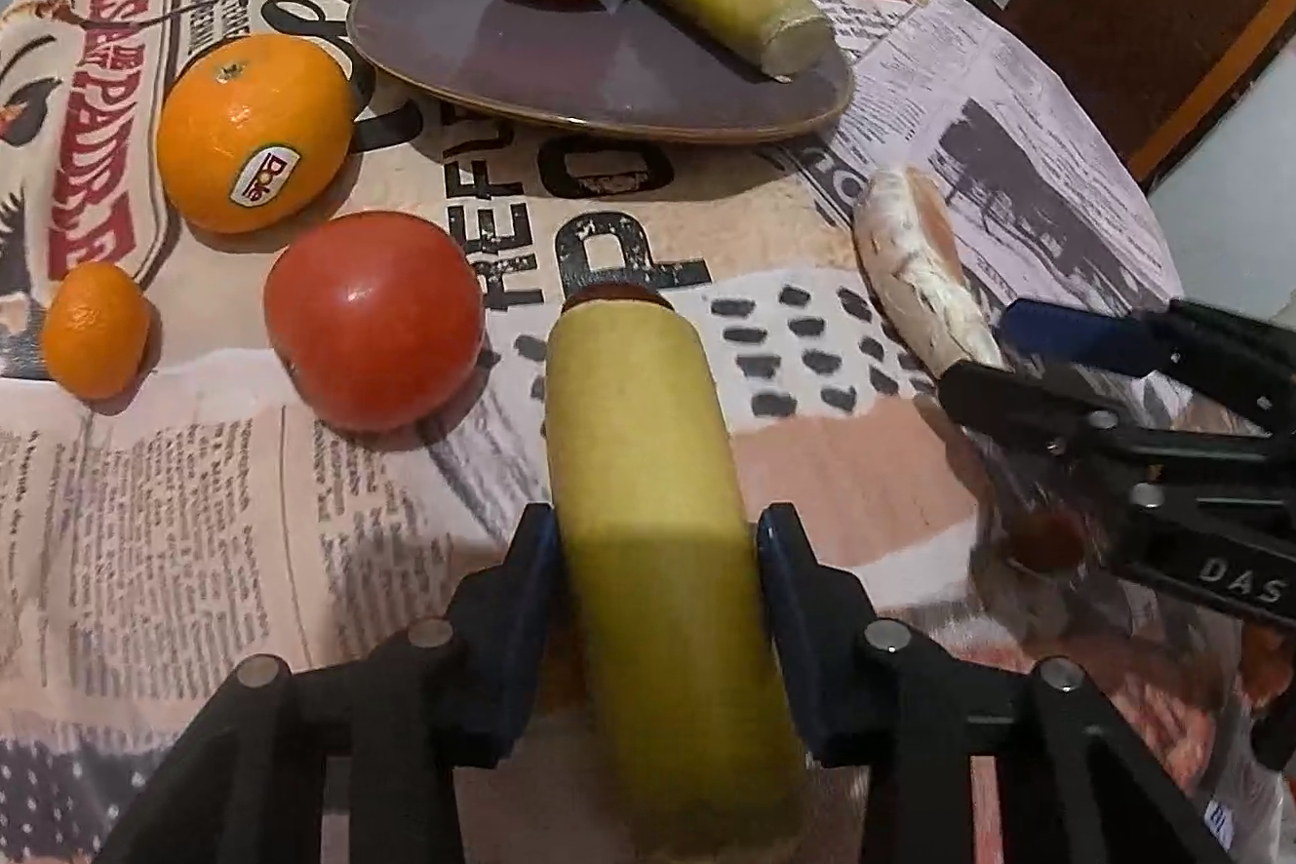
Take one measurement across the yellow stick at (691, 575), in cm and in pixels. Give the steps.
Real size ≈ 3.4 cm
Edges: (573, 604), (756, 560)
Size in the image = sqrt((756 - 573)^2 + (604 - 560)^2) = 188 px
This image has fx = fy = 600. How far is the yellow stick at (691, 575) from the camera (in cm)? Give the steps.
Distance = focal length * real size / size in the image = 600 * 3.4 / 188 = 10.9 cm
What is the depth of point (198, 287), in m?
0.13
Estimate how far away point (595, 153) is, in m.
0.18
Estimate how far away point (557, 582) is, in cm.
10.4
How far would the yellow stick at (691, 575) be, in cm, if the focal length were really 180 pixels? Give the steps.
Distance = focal length * real size / size in the image = 180 * 3.4 / 188 = 3.3 cm
